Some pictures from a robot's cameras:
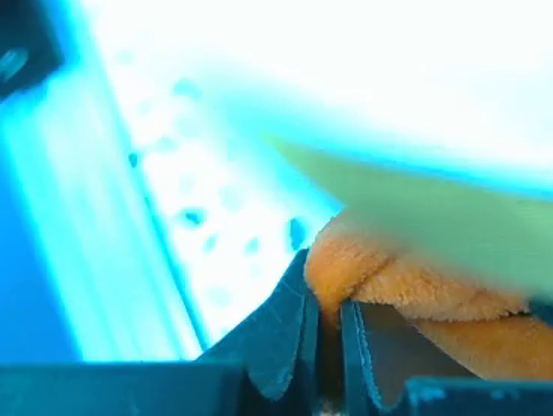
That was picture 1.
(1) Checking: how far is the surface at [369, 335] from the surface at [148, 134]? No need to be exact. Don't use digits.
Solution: thirty centimetres
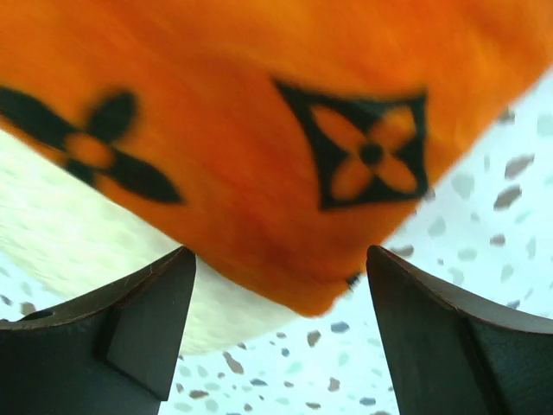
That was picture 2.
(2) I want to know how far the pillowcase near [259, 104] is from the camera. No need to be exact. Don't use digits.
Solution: thirteen centimetres
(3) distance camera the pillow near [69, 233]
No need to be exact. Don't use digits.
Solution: sixteen centimetres
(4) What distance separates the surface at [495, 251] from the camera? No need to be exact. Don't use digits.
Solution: twenty-five centimetres
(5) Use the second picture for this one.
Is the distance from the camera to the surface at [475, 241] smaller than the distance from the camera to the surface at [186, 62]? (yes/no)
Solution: no
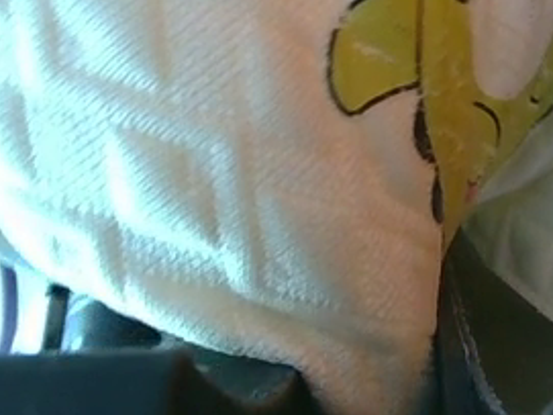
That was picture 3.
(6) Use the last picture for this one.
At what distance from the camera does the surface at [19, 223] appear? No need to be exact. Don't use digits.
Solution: eight centimetres
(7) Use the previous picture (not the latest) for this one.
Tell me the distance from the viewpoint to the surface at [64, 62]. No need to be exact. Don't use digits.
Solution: twelve centimetres
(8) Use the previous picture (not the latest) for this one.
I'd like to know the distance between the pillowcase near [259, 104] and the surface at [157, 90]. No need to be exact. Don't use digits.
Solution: four centimetres
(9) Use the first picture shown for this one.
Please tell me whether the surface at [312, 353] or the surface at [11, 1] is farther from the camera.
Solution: the surface at [11, 1]
